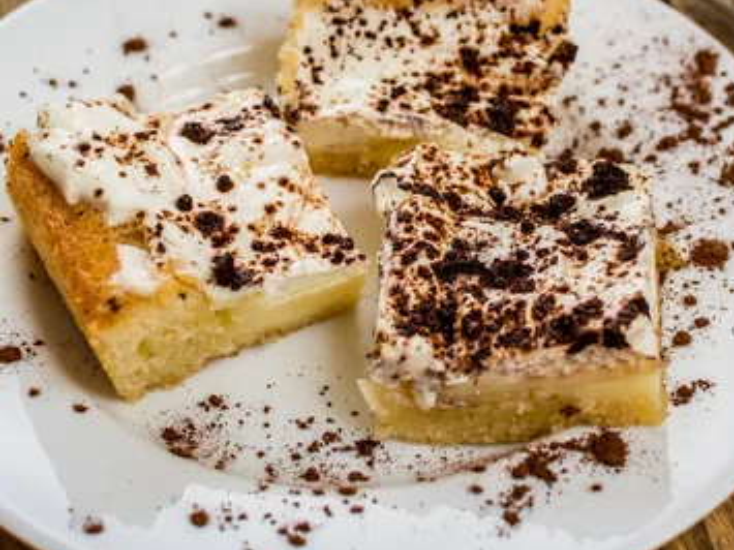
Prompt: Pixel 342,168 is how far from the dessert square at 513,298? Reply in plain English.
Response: About 8.8 cm apart.

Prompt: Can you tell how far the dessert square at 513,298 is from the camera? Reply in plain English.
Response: Around 53.5 cm.

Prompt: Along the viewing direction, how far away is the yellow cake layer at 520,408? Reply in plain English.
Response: 53.0 cm, roughly.

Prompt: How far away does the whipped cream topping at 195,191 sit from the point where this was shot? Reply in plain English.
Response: The whipped cream topping at 195,191 sits about 56.5 cm away.

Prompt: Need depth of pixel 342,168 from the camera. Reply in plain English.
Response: Roughly 60.7 cm from the viewpoint.

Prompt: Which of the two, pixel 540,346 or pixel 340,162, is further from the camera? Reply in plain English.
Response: That would be pixel 340,162.

